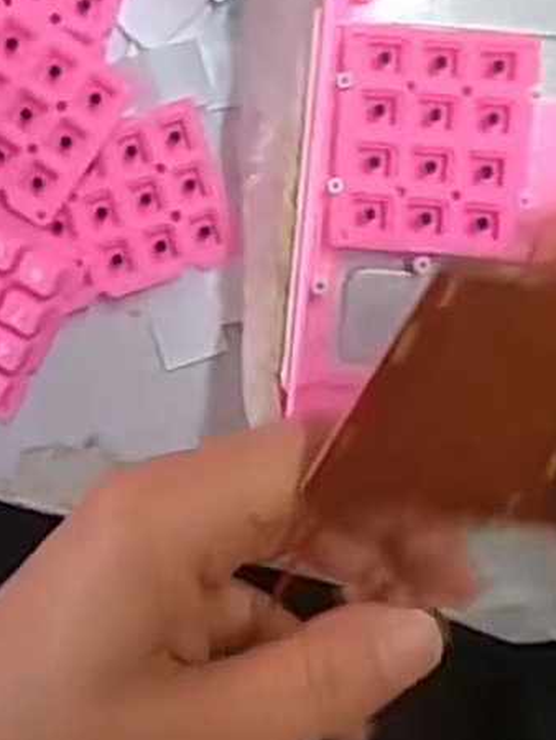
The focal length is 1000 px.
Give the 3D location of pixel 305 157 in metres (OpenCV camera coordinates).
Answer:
(0.007, -0.057, 0.267)

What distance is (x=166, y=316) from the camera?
31.0cm

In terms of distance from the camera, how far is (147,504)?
0.215m

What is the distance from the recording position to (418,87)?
0.268 m

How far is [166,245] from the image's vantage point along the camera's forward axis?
29.9 centimetres

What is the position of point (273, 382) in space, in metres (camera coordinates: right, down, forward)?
(-0.001, 0.003, 0.279)

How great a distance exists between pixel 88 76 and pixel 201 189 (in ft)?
0.160

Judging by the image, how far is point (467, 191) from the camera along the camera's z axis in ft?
0.899

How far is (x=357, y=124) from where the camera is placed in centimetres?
26.9

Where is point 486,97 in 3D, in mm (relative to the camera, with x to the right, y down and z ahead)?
(56, -73, 269)

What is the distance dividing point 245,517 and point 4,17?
15.2 centimetres

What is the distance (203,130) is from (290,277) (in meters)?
0.058

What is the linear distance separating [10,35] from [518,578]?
20.7 cm

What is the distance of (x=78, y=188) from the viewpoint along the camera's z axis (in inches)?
11.47

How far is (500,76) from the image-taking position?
0.876ft

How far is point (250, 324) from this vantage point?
280mm
